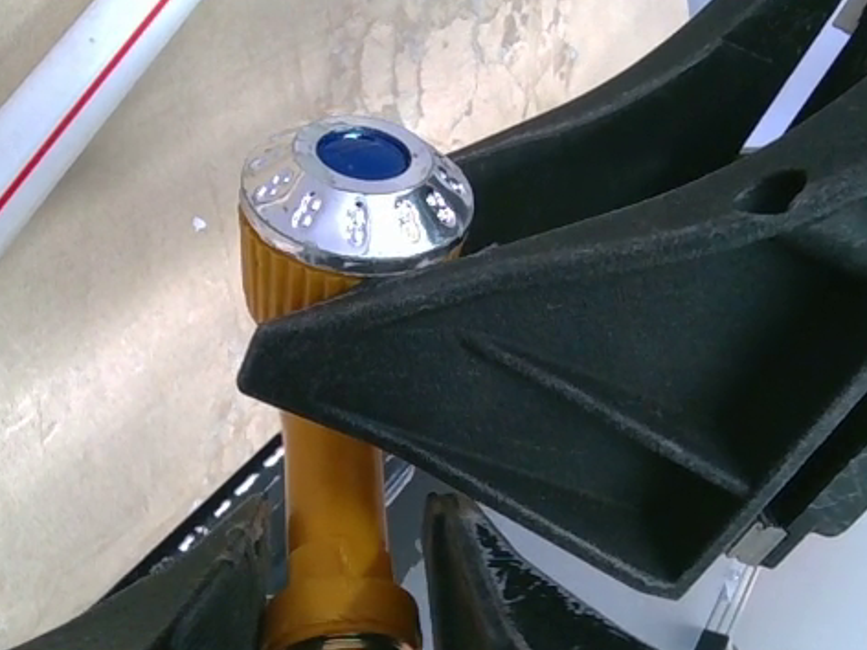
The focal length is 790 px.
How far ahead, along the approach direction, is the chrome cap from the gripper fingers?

20 millimetres

